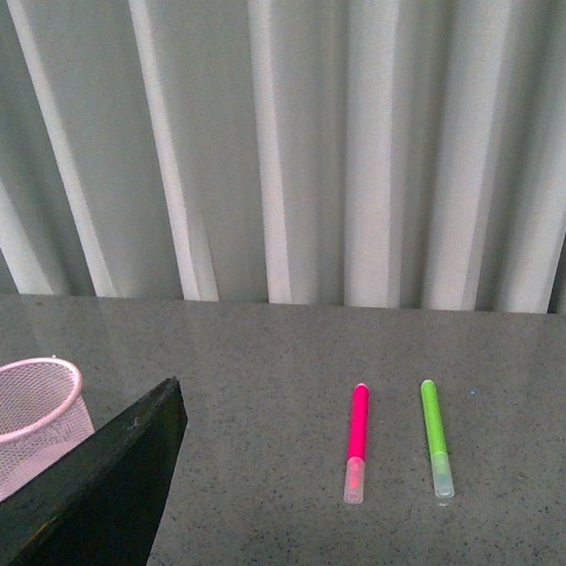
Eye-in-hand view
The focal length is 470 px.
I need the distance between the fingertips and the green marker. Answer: roughly 35.1 cm
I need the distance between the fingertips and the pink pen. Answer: roughly 34.7 cm
